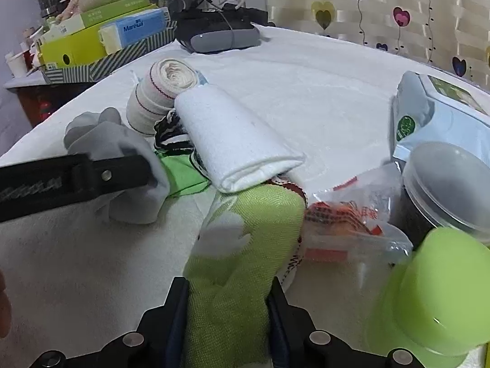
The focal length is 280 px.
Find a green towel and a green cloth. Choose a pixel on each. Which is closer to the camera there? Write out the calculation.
Green towel: at (250, 231), depth ≈ 11.8 cm
Green cloth: at (184, 180), depth ≈ 19.2 cm
Depths: 11.8 < 19.2
Closer: green towel
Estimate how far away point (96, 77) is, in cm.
43.3
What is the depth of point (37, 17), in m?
0.696
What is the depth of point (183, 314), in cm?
9.9
